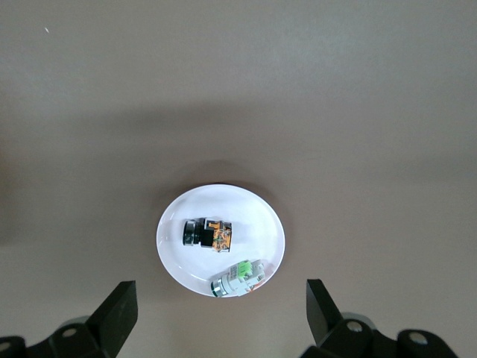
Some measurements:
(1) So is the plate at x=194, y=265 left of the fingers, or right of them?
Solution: Left
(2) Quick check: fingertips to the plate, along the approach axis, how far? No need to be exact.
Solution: About 269 millimeters
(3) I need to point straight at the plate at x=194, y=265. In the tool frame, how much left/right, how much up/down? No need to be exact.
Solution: 56 millimeters left and 103 millimeters down
